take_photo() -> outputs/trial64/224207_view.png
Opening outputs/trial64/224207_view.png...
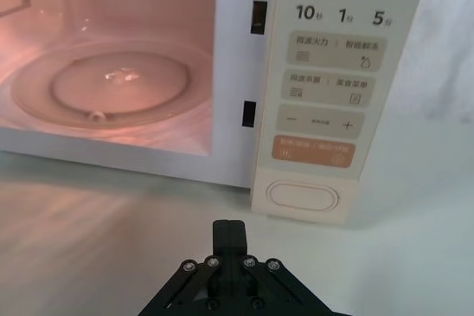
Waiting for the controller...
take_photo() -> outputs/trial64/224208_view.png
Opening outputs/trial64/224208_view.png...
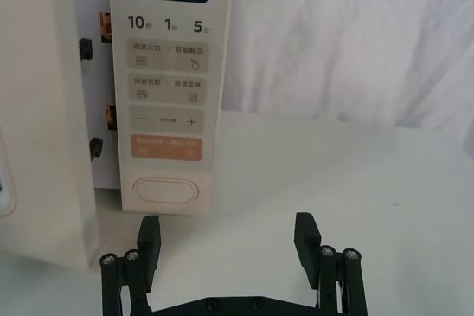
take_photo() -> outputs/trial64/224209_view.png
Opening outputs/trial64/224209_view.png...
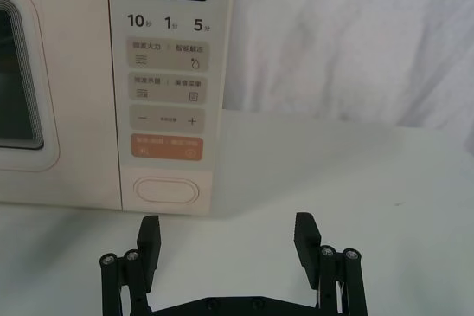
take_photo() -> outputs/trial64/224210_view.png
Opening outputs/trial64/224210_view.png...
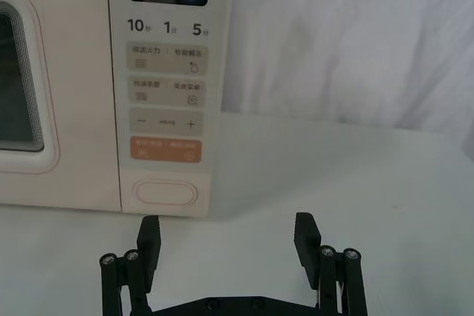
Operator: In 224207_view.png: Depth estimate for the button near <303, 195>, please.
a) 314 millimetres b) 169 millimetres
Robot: a) 314 millimetres
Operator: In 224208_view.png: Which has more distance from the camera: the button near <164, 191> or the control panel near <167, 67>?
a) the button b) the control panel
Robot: a) the button
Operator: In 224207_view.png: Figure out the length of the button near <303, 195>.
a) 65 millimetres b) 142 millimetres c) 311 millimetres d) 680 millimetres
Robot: a) 65 millimetres
